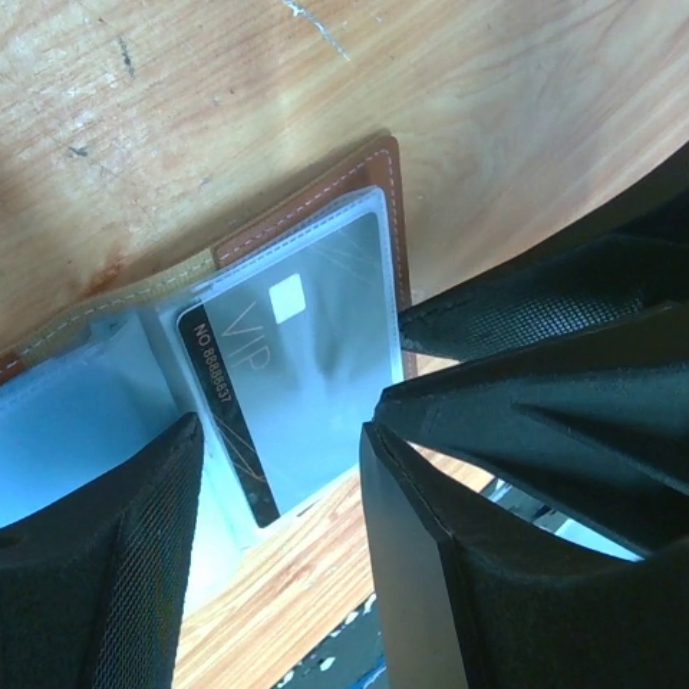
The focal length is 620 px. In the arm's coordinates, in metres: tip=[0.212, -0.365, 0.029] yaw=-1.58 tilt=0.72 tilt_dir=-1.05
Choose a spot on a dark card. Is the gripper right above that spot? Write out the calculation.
Dark card: at (294, 359)
Where the gripper would land: (253, 406)
Error right in the image ≈ 0.012 m
Error up in the image ≈ 0.010 m
Image right, in the arm's axes = (cos(yaw), sin(yaw)) = (cos(-1.58), sin(-1.58)) = (-0.009, -1.000)
Image up, in the arm's axes = (-sin(yaw), cos(yaw)) = (1.000, -0.009)
Move = error right * image right + error up * image up = 0.012 * (-0.009, -1.000) + 0.010 * (1.000, -0.009) = (0.010, -0.012) m
Target = tip + move = (0.212, -0.365) + (0.010, -0.012) = (0.222, -0.377) m
Distance to move = sqrt(0.010^2 + (-0.012)^2) = 0.016 m
Lined up (within 0.02 m)? 0.016 < 0.02, so yes
